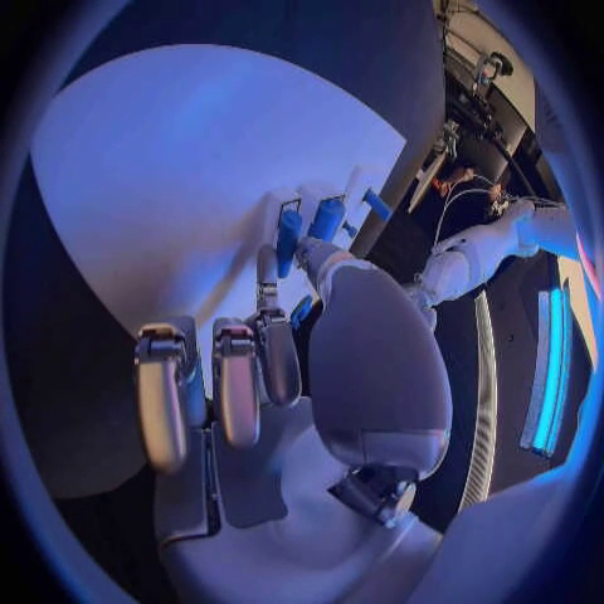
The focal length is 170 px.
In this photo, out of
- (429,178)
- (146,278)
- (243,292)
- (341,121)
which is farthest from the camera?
(429,178)

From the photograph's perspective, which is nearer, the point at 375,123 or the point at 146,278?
the point at 146,278

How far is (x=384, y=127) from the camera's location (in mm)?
141

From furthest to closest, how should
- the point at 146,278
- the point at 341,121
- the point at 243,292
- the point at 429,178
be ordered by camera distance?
the point at 429,178 > the point at 243,292 > the point at 341,121 > the point at 146,278

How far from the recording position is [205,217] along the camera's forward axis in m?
0.082

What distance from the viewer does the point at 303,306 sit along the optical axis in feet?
1.149

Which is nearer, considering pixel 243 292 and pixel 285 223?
pixel 285 223

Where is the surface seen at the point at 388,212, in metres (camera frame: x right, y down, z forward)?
(0.124, -0.098, 0.199)

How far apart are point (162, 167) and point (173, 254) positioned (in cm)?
4.1

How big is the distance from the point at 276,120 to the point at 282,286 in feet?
0.541

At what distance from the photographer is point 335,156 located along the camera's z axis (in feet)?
0.412

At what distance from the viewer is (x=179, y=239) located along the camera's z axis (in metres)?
0.077

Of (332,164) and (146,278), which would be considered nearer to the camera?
(146,278)

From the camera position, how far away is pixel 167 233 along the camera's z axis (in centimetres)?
6.9

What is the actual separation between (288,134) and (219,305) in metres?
0.121

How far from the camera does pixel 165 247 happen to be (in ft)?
0.236

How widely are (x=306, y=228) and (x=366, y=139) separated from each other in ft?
0.353

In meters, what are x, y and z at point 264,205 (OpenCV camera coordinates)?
(-0.023, -0.054, 0.110)

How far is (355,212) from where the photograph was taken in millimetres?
233

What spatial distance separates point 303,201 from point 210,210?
6.6cm

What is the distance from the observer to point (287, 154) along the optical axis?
0.307ft

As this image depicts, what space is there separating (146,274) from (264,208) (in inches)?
3.30

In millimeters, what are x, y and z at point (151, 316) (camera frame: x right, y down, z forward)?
(-97, 8, 87)
